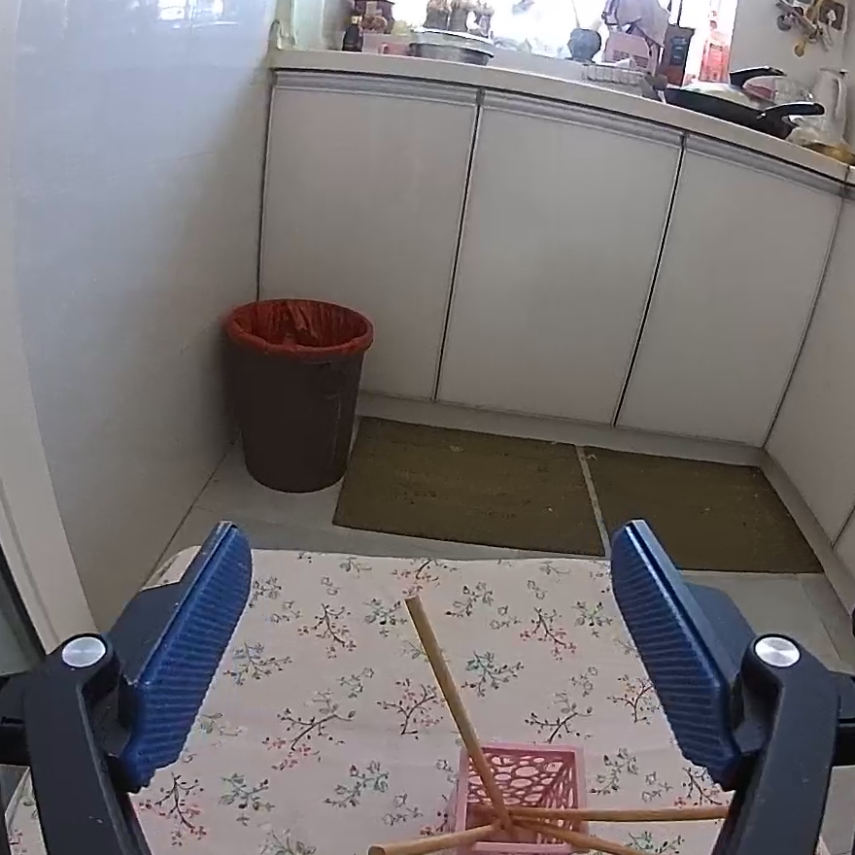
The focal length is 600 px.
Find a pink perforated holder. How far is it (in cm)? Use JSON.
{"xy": [515, 812], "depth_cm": 29.8}
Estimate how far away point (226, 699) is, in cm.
41.1
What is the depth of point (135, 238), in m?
0.668
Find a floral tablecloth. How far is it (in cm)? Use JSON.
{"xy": [338, 679], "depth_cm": 45.0}
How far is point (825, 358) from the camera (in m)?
1.075
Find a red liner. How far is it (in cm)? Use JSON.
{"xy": [302, 327], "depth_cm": 113.9}
